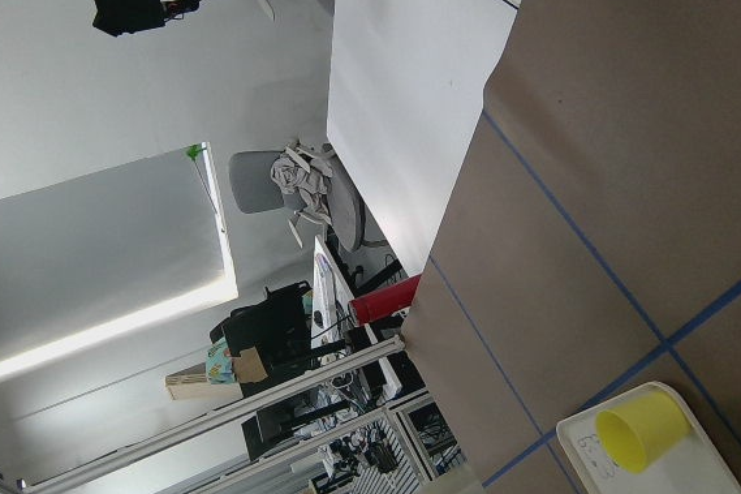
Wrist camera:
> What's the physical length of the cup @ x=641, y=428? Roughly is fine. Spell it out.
Ten centimetres
